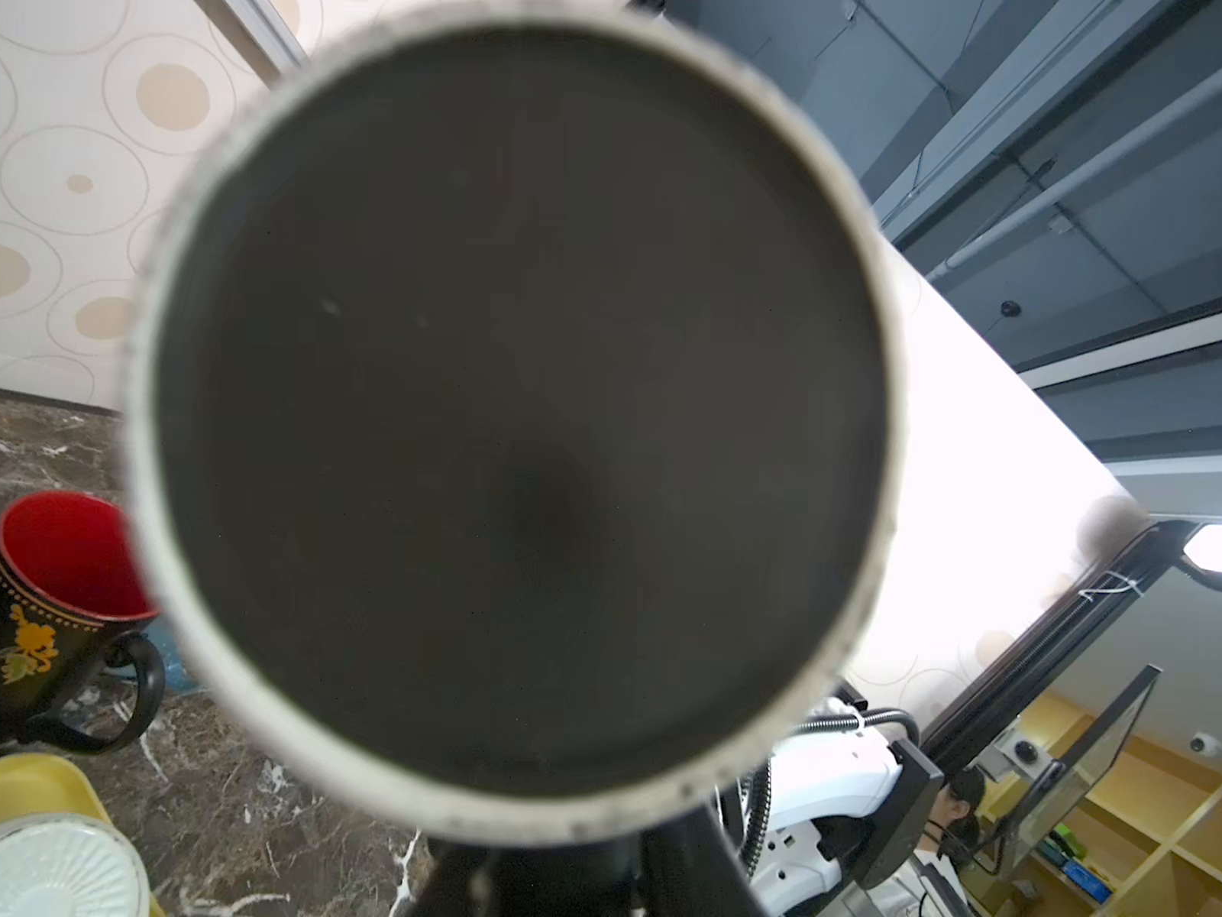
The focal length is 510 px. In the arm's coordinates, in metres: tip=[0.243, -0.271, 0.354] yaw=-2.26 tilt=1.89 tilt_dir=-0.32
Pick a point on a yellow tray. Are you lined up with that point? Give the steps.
Yellow tray: at (30, 778)
Spot straight below the gripper: below the picture
Offset right in the picture ≈ -0.134 m
Offset up in the picture ≈ 0.232 m
Picture right, in the arm's axes = (cos(yaw), sin(yaw)) = (cos(-2.26), sin(-2.26)) = (-0.636, -0.772)
Picture up, in the arm's axes = (-sin(yaw), cos(yaw)) = (0.772, -0.636)
Move = offset right · picture right + offset up · picture up = -0.134 · (-0.636, -0.772) + 0.232 · (0.772, -0.636) = (0.264, -0.044) m
New position = tip + move = (0.243, -0.271) + (0.264, -0.044) = (0.507, -0.315) m
Length of the move = √(0.264² + (-0.044)²) = 0.268 m
Lined up (within 0.02 m)? 0.268 ≥ 0.02, so no
